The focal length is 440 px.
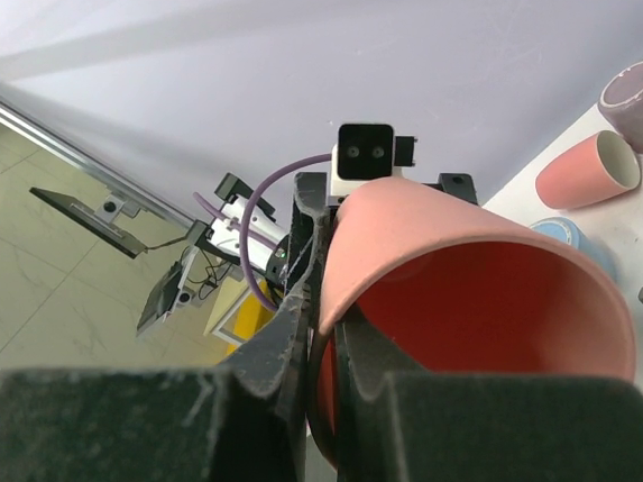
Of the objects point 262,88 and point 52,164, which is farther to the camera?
point 52,164

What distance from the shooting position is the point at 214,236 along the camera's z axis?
48.9 cm

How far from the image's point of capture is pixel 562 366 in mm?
135

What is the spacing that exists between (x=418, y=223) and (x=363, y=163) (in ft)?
0.676

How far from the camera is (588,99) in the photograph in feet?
2.558

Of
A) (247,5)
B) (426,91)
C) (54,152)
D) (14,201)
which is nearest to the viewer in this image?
(247,5)

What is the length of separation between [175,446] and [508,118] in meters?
0.890

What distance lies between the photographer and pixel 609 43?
730 mm

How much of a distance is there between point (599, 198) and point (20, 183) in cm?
300.3

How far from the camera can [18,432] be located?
3.2cm

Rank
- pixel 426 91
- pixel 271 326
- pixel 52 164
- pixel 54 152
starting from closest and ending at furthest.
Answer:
pixel 271 326
pixel 426 91
pixel 54 152
pixel 52 164

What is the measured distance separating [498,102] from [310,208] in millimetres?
680

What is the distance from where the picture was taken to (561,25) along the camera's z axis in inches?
28.35

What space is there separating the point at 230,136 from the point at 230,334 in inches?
74.11

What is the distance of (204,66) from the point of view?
0.784 m

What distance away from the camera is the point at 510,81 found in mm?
772

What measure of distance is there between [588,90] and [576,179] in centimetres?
32.7

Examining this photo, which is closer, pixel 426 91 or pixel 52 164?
pixel 426 91

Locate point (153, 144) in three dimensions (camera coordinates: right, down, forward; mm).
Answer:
(-338, -194, 876)

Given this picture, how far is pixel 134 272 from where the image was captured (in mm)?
2815

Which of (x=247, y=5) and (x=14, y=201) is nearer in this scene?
(x=247, y=5)

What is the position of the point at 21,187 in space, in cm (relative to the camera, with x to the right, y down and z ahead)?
(-179.8, -32.4, 261.0)

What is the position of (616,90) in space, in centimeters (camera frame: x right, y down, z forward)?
(38.1, -19.4, 55.2)
